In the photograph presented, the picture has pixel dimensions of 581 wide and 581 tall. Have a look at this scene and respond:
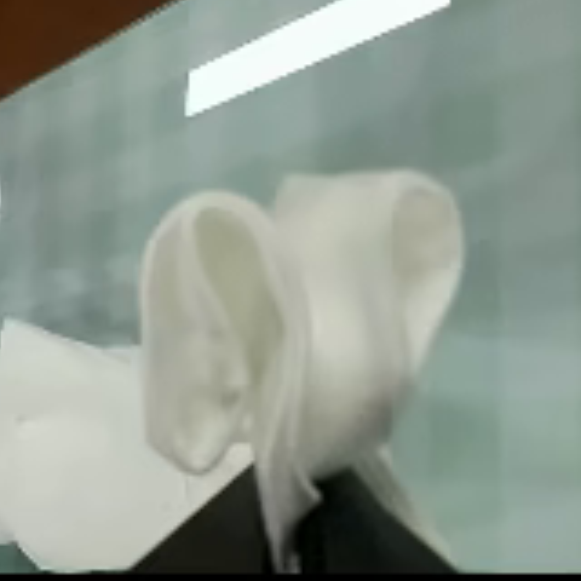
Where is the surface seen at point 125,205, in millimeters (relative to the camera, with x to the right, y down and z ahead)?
(-121, -63, 611)

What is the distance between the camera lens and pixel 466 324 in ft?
1.284

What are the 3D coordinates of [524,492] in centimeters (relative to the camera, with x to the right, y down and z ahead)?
(10.2, 8.8, 36.3)

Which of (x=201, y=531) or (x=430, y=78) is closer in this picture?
(x=201, y=531)

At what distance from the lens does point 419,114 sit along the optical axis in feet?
1.406

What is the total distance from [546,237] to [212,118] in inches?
10.29

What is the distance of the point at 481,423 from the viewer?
381 mm

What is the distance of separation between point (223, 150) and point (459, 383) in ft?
0.759

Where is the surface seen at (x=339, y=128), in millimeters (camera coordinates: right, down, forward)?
(27, -90, 466)

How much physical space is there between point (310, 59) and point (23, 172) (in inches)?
13.40

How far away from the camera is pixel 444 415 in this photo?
0.395 m

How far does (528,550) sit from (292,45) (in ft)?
1.044

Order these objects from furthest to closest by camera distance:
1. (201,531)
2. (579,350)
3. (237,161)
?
(237,161) → (579,350) → (201,531)

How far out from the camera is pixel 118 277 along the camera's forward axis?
1.984 feet

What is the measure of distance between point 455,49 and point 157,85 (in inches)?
10.20

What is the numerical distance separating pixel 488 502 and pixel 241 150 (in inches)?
10.37

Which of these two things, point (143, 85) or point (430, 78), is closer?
point (430, 78)

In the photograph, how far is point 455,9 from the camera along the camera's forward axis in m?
0.424

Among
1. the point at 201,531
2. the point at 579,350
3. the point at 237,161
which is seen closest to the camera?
the point at 201,531

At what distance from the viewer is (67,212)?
26.25 inches

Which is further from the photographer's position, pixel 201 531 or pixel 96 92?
pixel 96 92

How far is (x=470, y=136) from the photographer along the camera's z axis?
0.404 m

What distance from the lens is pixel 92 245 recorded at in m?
0.635
